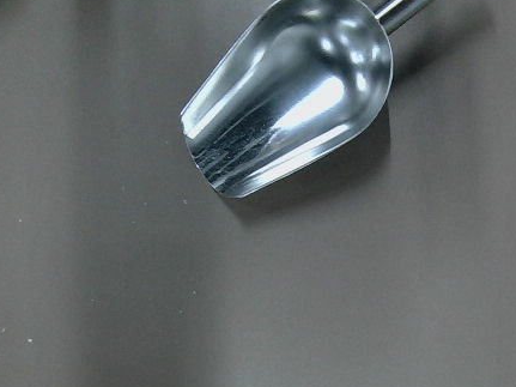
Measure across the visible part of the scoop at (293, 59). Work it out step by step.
Real span ≈ 9.4 cm
Endpoints: (255, 21), (363, 129)
Span in the image = √((363 - 255)² + (129 - 21)²) = 153 px
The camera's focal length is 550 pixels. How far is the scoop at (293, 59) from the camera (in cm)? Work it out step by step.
Distance from the camera = focal length × real span / span in the image = 550 × 9.4 / 153 = 33.8 cm
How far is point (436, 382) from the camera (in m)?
0.375
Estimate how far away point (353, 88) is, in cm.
34.4
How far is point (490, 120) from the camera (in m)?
0.375
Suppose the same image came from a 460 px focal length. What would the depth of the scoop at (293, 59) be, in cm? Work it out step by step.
Distance from the camera = focal length × real span / span in the image = 460 × 9.4 / 153 = 28.3 cm
